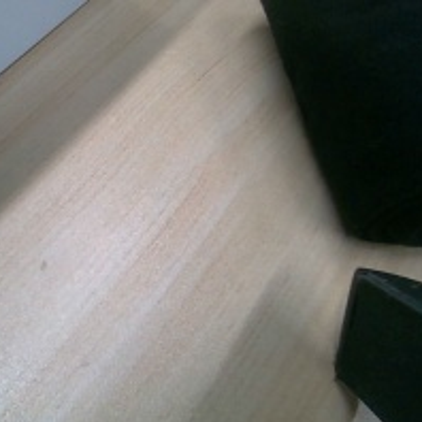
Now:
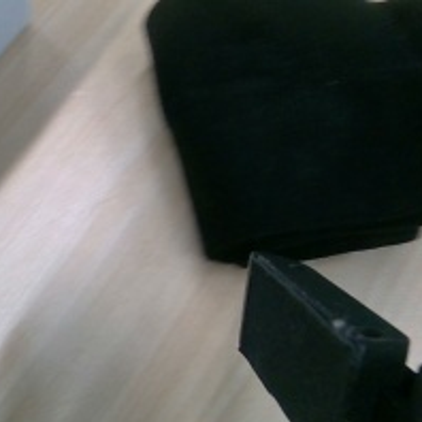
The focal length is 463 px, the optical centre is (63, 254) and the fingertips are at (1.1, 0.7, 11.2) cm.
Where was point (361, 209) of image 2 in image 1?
out of view
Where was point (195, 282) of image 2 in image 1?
[333, 267]
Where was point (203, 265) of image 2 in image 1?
[342, 246]
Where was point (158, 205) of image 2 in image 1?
[276, 174]
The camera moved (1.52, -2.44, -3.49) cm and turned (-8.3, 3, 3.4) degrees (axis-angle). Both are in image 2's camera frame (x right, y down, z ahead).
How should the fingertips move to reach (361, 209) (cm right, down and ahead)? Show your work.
In image 1: out of view, so can't triangulate
Depth by eye ≈ 11.9 cm
Right of the camera = (x - centre x) · depth / focal length = (361 - 63) · 11.9 / 463 = 7.7 cm
Down from the camera = (y - centre y) · depth / focal length = (209 - 254) · 11.9 / 463 = -1.2 cm
Offset = (right, down, depth) - fingertips = (7.7, -1.2, 11.9) - (1.1, 0.7, 11.2) = (6.6, -1.9, 0.7) cm
Between the fingers? no
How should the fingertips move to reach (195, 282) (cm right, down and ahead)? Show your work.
In image 1: (333, 267)
Lens distortion: small
Corrected for the turn = (333, 267) rotated by (8.3, -3, -3.4) degrees = (302, 185)
Disparity in x = 302 - 195 = 107 px
Pixels from centre = 302 - 63 = 239 px
Depth = (focal length · move right - pixels from centre · move ahead) / disparity = (463 · 1.52 - 239 · (-3.49)) / 107 = (703.76 - (-834.11)) / 107 = 1537.87 / 107 = 14.4 cm
Right of the camera = (x - centre x) · depth / focal length = (195 - 63) · 14.4 / 463 = 4.1 cm
Down from the camera = (y - centre y) · depth / focal length = (282 - 254) · 14.4 / 463 = 0.9 cm
Offset = (right, down, depth) - fingertips = (4.1, 0.9, 14.4) - (1.1, 0.7, 11.2) = (3.0, 0.2, 3.2) cm
Between the fingers? no
